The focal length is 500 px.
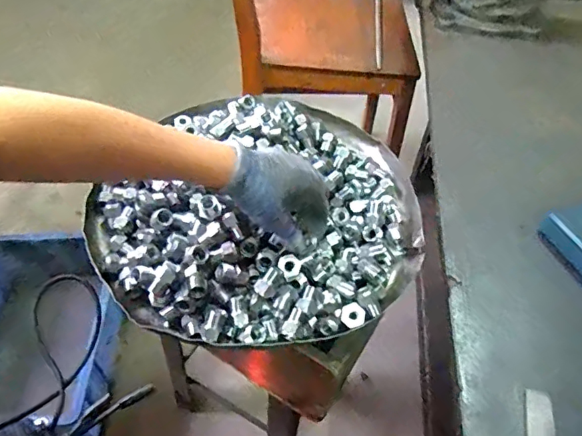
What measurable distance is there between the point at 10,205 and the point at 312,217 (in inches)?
45.73

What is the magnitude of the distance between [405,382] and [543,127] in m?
0.598

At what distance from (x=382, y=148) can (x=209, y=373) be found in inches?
25.36

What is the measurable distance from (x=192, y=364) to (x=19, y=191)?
70.8cm

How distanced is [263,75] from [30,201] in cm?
76.0

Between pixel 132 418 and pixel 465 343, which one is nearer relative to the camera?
pixel 465 343

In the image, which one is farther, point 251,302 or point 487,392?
point 251,302

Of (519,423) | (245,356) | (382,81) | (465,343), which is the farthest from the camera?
(382,81)

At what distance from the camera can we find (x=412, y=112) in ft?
3.461

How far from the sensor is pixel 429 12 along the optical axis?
87.9 cm

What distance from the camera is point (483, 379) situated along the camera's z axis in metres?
0.438

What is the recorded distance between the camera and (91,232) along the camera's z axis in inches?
21.97

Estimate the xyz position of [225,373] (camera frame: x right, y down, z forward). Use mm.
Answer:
(-139, 332, 1066)

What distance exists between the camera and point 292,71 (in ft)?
3.431

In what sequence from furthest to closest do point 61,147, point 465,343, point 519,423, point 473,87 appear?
point 473,87, point 465,343, point 519,423, point 61,147

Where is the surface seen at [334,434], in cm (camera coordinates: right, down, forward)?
(8.5, 41.9, 96.3)

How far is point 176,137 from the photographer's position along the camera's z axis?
0.391 metres

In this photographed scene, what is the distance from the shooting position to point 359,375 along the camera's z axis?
1038mm

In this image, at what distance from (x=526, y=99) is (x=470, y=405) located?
1.521ft

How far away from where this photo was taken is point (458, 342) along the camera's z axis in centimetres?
46.9

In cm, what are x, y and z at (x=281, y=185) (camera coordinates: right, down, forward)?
(-0.8, -2.8, 42.6)

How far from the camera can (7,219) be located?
135.8 centimetres

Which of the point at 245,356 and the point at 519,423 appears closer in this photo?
the point at 519,423
